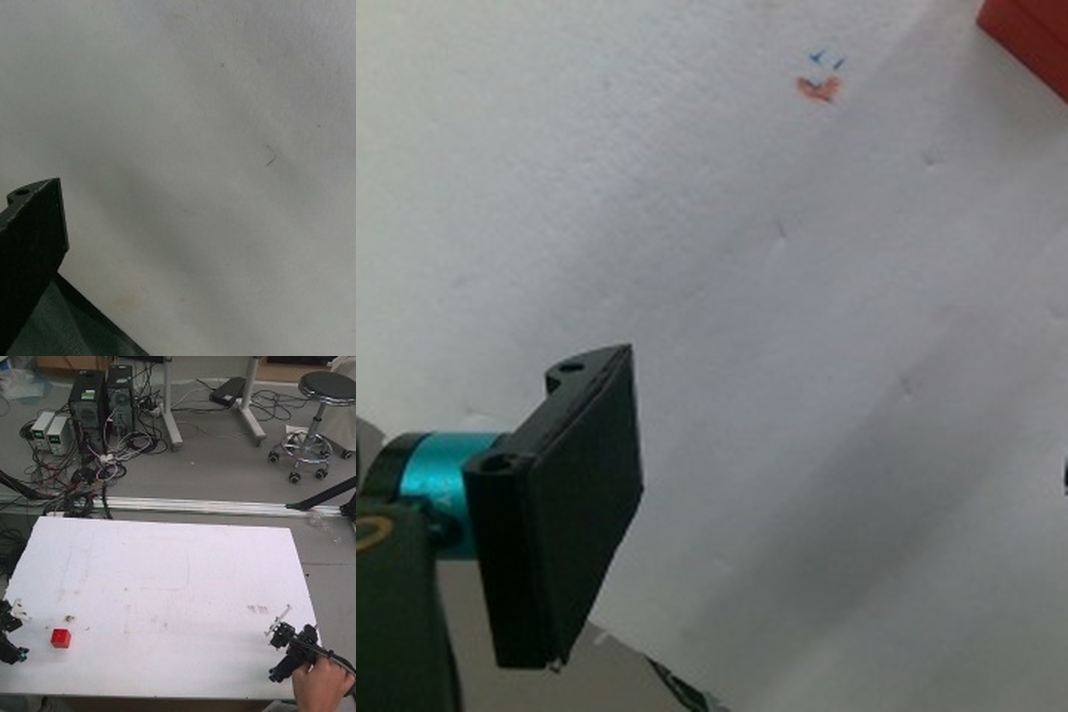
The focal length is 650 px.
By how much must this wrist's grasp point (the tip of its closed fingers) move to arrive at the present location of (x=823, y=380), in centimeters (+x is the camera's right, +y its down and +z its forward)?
(0.1, -0.2, 3.0)

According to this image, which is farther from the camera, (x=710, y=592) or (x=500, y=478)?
(x=710, y=592)

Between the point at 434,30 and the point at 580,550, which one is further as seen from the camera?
the point at 434,30

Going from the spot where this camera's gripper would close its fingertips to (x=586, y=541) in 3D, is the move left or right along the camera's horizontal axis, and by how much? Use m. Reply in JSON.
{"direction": "left", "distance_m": 0.039}

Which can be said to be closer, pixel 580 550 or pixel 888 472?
pixel 580 550

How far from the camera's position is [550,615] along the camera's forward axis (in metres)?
0.072

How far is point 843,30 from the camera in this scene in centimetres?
13.3

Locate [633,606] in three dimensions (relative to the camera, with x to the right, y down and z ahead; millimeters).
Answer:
(-18, 60, 158)

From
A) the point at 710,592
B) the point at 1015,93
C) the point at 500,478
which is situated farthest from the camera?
the point at 710,592

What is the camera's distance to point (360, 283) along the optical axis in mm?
167

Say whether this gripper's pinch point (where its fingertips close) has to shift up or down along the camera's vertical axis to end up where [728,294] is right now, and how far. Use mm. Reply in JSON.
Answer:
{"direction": "up", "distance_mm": 21}

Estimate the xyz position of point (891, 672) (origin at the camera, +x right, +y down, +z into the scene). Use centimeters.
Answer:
(4.1, 7.3, 14.4)

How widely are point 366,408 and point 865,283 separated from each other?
4.93 inches

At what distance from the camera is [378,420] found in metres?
0.169

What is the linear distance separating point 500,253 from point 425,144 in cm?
3.1

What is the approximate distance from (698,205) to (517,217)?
0.043 m

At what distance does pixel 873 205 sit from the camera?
135 mm

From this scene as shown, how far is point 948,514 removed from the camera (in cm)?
13.8

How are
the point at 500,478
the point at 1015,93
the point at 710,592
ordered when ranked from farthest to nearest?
the point at 710,592 > the point at 1015,93 > the point at 500,478

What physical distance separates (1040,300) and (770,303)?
5.8cm

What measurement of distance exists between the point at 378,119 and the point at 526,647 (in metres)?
0.138

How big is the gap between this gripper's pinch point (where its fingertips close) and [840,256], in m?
0.040

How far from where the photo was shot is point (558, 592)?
7.4 cm

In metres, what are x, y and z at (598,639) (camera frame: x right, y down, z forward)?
(-0.027, 0.070, 0.162)

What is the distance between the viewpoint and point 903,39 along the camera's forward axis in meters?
0.131

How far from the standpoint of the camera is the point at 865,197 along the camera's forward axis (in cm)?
13.6
